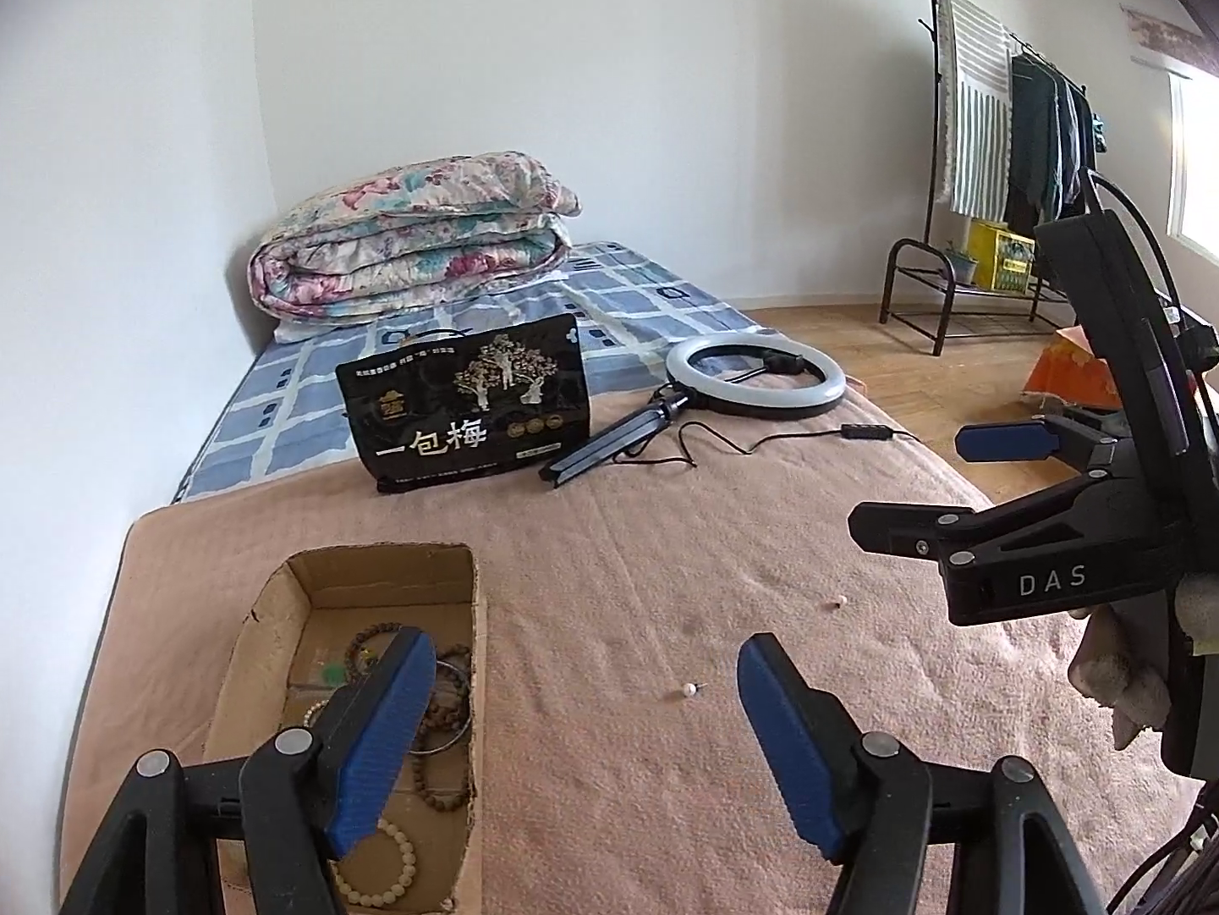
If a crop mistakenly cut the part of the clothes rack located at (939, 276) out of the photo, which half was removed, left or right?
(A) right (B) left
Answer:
A
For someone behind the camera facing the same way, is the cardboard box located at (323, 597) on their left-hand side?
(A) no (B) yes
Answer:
B
